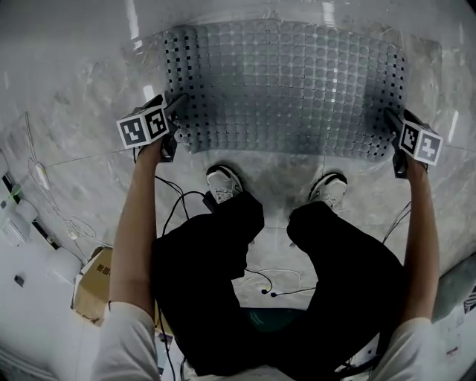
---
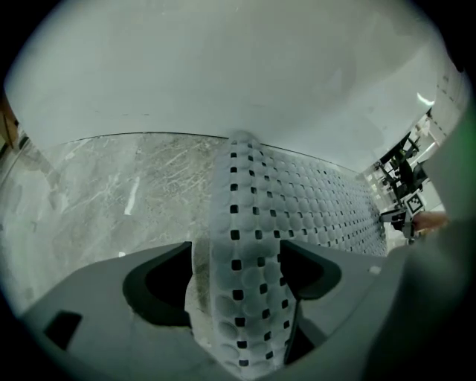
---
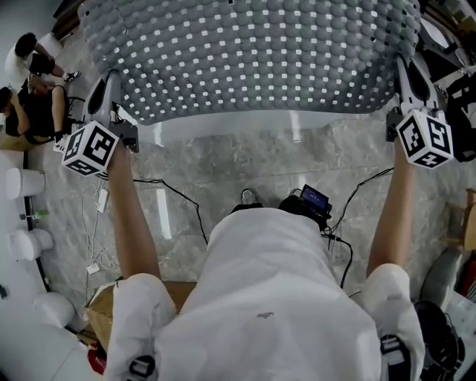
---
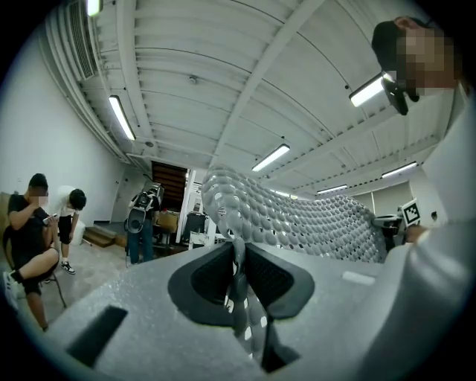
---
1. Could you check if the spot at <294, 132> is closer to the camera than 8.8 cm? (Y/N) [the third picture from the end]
N
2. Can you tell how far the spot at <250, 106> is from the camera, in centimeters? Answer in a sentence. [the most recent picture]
The picture puts the spot at <250, 106> at a depth of 161.2 cm.
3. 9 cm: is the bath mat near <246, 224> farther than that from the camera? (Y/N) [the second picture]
Y
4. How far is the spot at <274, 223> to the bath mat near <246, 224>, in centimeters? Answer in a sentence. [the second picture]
The distance separating the spot at <274, 223> and the bath mat near <246, 224> is roughly 4.0 cm.
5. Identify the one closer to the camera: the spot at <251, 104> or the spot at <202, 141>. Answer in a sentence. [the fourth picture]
For the spot at <251, 104> versus the spot at <202, 141>, closer to the camera is the spot at <251, 104>.
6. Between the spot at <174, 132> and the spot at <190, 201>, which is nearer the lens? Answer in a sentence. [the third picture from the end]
Of the spot at <190, 201> and the spot at <174, 132>, the one in front from the camera's view is the spot at <190, 201>.
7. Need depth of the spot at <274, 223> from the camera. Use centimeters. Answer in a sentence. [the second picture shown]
Along the camera's viewing axis, the spot at <274, 223> is 13.7 cm out.
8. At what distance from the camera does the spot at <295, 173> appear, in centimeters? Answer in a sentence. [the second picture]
The spot at <295, 173> is at a depth of 20.8 cm.
